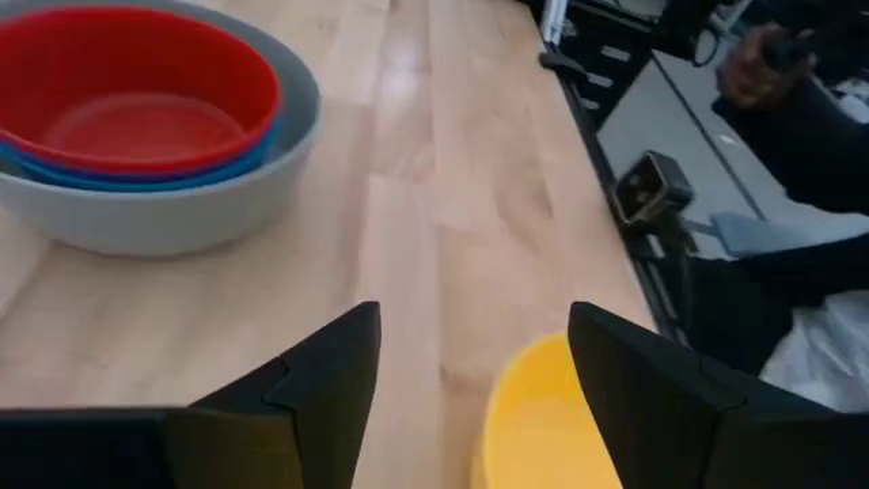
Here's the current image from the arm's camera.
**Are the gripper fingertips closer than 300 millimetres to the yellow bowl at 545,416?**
Yes.

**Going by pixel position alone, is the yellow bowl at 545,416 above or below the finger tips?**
Below.

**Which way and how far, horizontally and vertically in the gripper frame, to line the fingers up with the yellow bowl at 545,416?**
Right 45 millimetres, down 103 millimetres.

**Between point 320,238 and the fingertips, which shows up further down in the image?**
The fingertips.

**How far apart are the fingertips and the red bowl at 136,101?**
240 millimetres.

